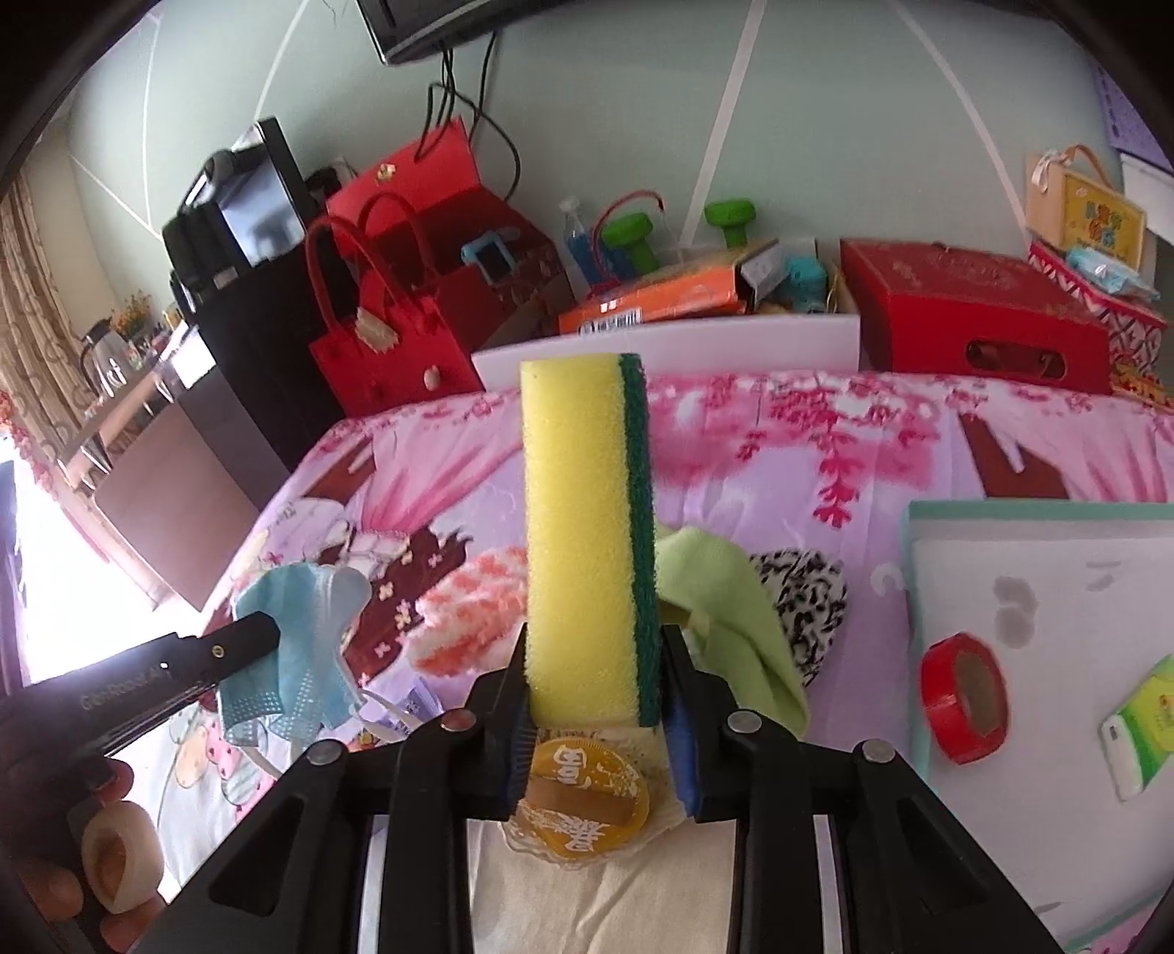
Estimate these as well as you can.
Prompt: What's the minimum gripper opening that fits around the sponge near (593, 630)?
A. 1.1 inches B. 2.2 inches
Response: A. 1.1 inches

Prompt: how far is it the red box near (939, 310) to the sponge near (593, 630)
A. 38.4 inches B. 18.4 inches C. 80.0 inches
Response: B. 18.4 inches

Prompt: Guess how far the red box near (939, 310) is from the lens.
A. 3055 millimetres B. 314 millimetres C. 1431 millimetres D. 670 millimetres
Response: B. 314 millimetres

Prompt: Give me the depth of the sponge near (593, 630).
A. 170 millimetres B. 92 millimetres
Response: B. 92 millimetres

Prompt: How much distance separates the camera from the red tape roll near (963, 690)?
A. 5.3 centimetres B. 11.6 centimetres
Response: B. 11.6 centimetres

